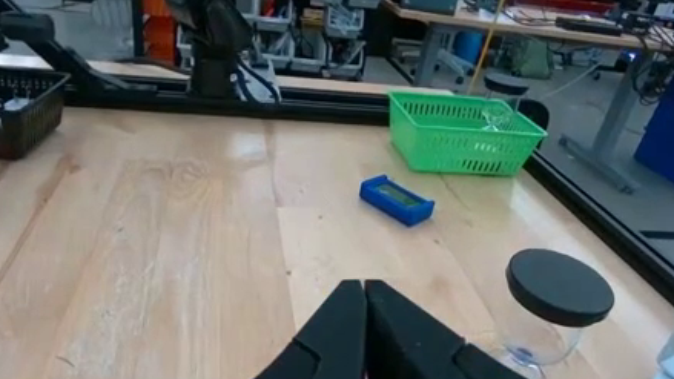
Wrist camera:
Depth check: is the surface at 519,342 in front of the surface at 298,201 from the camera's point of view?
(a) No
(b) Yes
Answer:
b
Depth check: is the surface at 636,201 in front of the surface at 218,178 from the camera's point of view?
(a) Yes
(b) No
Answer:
b
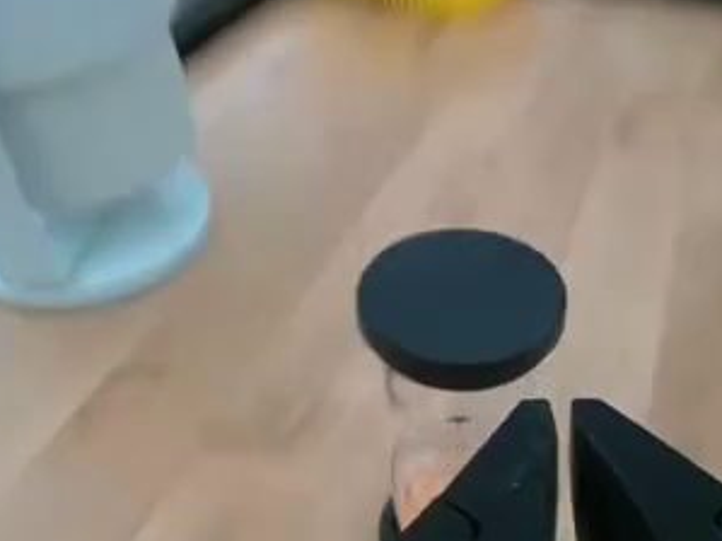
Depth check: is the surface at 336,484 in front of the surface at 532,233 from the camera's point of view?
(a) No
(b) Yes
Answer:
b
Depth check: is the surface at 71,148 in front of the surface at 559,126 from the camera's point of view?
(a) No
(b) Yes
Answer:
b
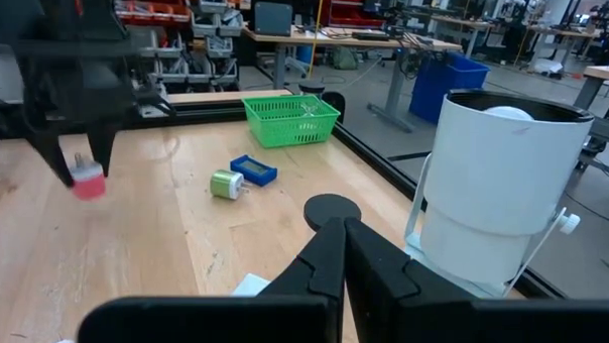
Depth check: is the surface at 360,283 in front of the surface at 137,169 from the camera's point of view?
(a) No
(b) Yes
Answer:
b
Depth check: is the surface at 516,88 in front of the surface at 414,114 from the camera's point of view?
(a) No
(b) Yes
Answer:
a
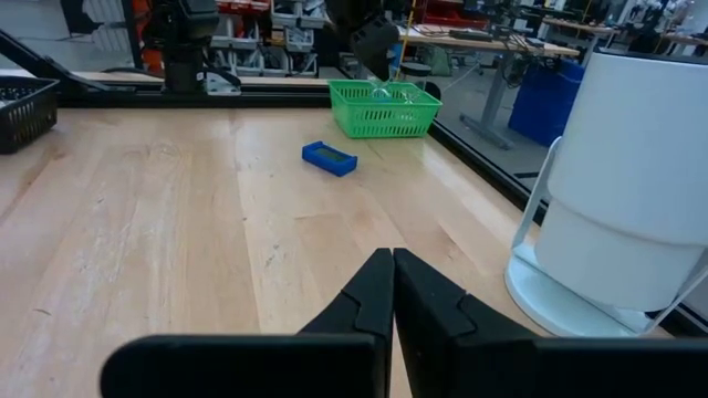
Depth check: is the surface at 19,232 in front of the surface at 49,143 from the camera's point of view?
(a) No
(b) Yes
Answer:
b
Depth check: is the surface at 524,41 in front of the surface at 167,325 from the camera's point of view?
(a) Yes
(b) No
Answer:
b
